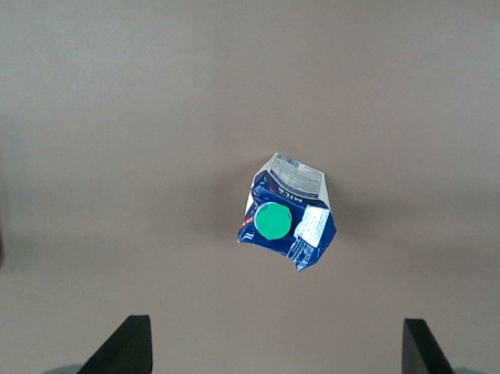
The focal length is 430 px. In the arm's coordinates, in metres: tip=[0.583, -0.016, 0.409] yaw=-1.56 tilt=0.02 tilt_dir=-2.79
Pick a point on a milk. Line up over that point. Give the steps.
Milk: pixel (287, 213)
Where the gripper would land: (293, 207)
Offset right in the image ≈ -0.005 m
Offset up in the image ≈ -0.005 m
Image right, in the arm's axes = (cos(yaw), sin(yaw)) = (cos(-1.56), sin(-1.56)) = (0.011, -1.000)
Image up, in the arm's axes = (-sin(yaw), cos(yaw)) = (1.000, 0.011)
Move = offset right × image right + offset up × image up = -0.005 × (0.011, -1.000) + (-0.005) × (1.000, 0.011) = (-0.005, 0.005) m
Target = tip + move = (0.583, -0.016) + (-0.005, 0.005) = (0.578, -0.011) m
Length of the move = √((-0.005)² + 0.005²) = 0.007 m
Lined up before moving (within 0.02 m)? 0.007 < 0.02, so yes
